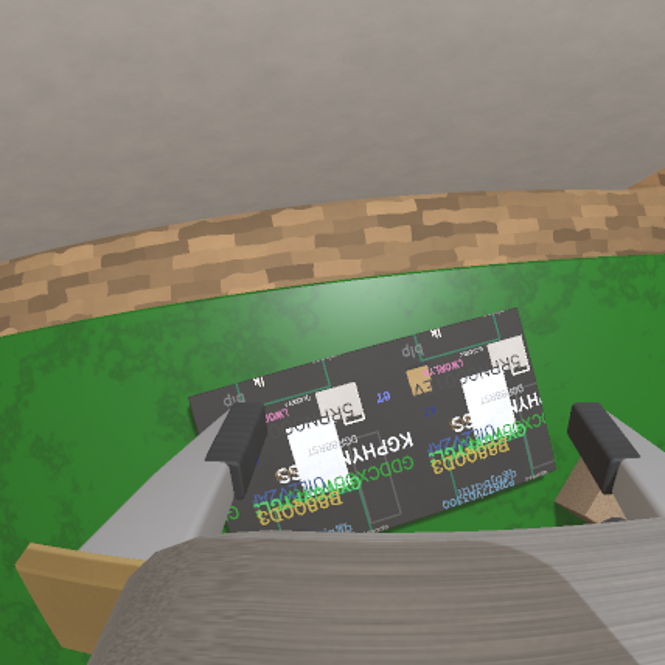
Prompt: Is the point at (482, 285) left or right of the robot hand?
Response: Right

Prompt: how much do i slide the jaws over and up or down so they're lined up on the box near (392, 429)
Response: 1 mm left / 113 mm down

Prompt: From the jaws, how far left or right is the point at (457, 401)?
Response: 43 mm right

